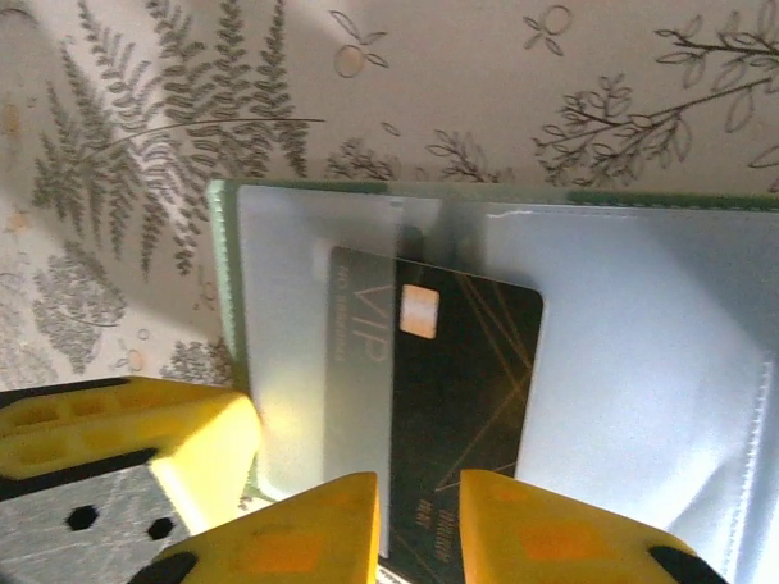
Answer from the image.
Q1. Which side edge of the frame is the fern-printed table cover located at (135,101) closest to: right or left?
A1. left

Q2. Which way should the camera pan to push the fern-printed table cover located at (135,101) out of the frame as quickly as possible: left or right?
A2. right

